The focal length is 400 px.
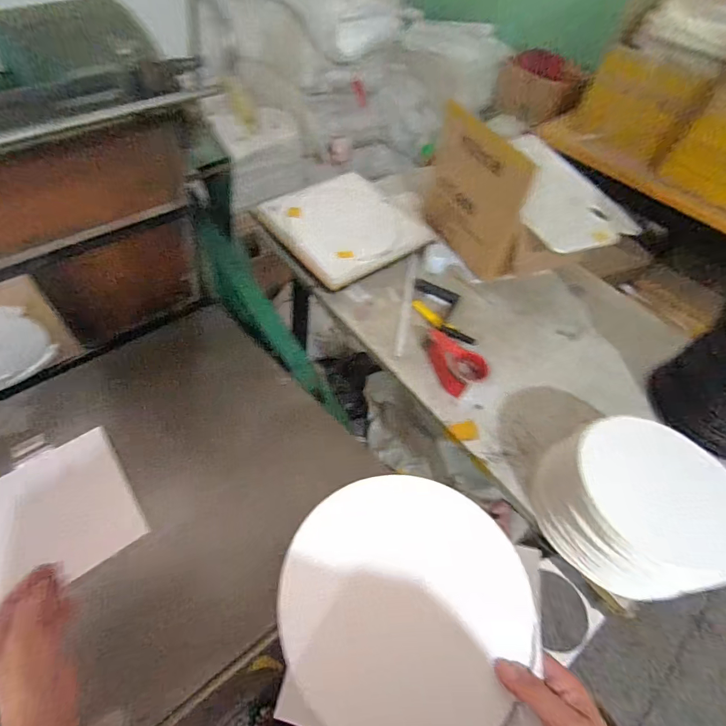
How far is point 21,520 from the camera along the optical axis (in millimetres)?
553

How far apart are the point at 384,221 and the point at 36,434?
0.958 m

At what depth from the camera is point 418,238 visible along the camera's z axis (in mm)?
1129

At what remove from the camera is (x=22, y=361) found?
801 mm

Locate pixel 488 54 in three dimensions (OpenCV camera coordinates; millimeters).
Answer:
(602, -1523, 2194)

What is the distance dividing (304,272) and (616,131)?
1.595m

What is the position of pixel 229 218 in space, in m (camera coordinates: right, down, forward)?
(-0.309, -0.324, 0.911)

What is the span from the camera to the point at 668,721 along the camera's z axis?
50.63 inches

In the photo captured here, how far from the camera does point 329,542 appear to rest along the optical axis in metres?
0.413

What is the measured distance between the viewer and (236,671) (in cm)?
45.6

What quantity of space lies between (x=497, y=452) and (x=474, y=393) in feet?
0.433

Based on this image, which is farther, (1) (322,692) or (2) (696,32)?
(2) (696,32)

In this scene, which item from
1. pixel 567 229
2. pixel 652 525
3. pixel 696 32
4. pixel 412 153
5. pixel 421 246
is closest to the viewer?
pixel 652 525

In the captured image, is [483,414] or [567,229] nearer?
[483,414]

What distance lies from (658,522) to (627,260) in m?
1.511

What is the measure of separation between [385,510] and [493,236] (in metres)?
0.815

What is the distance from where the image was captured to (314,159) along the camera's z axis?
1.822 m

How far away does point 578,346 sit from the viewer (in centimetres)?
107.7

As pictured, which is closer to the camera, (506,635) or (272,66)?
(506,635)

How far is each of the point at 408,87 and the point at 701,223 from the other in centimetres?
140.0

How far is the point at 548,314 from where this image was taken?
1.113m

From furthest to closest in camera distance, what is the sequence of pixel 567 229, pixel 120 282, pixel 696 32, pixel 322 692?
pixel 696 32, pixel 567 229, pixel 120 282, pixel 322 692

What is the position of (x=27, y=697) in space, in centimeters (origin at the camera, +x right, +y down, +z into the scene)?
(-28.3, 28.2, 29.6)
